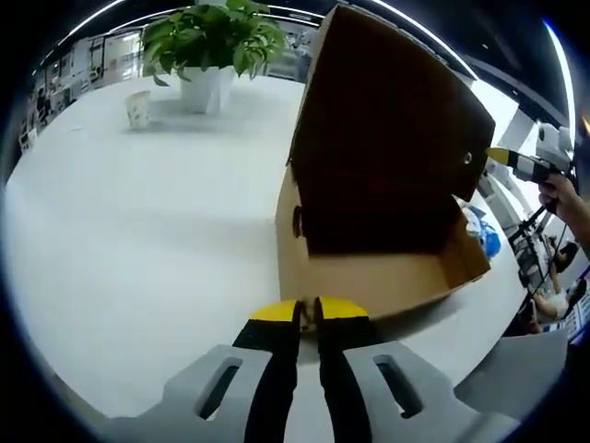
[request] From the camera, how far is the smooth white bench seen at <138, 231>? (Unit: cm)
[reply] 18.3 cm
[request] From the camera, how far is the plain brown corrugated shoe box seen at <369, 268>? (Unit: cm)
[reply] 23.4 cm
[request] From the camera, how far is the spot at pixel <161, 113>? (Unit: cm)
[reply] 37.0 cm
